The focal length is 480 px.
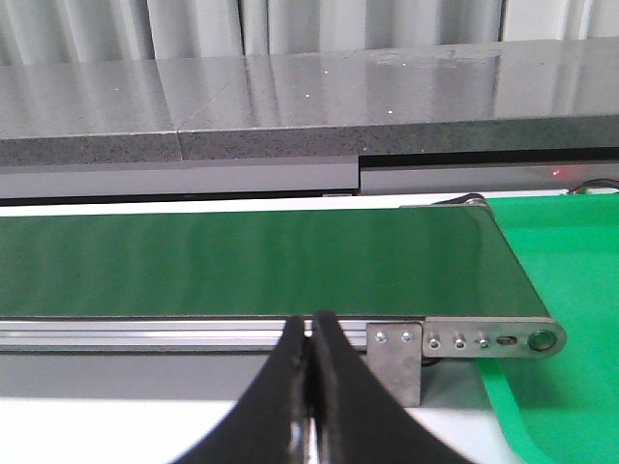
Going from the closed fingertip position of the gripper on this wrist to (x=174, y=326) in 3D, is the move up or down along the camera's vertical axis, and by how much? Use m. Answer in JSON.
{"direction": "down", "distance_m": 0.035}

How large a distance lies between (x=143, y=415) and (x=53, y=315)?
0.291 feet

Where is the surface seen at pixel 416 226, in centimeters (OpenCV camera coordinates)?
(9.0, 0.5, 38.9)

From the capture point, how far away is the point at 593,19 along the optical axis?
1.07 m

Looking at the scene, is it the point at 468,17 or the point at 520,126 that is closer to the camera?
the point at 520,126

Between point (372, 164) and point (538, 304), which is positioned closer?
point (538, 304)

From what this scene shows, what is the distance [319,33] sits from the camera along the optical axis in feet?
3.62

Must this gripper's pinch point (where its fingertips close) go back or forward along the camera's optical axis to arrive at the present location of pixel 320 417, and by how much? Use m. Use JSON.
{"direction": "back", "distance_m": 0.027}

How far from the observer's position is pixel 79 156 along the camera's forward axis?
597mm

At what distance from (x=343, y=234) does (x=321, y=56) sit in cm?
75.2

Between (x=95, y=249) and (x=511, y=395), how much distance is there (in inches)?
12.52

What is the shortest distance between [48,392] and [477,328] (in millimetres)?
298

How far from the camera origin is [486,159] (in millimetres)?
601

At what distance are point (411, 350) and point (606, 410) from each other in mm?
131

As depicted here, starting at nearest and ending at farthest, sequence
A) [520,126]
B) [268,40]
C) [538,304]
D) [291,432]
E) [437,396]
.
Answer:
[291,432]
[538,304]
[437,396]
[520,126]
[268,40]

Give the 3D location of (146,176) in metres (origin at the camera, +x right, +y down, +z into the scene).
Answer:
(-0.206, -0.057, 0.616)

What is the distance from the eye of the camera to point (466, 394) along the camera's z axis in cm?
32.2

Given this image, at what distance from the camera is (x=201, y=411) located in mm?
322

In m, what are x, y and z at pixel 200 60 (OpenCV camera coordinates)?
(-0.235, -0.356, 1.063)

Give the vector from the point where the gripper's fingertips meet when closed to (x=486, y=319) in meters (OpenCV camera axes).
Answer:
(0.103, 0.026, 0.165)

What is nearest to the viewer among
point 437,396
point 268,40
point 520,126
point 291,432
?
point 291,432

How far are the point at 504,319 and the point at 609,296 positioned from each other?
185 millimetres

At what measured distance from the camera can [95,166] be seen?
0.61 m

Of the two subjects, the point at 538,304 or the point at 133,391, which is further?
the point at 133,391

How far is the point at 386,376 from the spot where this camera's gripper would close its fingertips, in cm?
20.5

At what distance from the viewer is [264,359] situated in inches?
14.24

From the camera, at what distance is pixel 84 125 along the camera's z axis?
624 mm
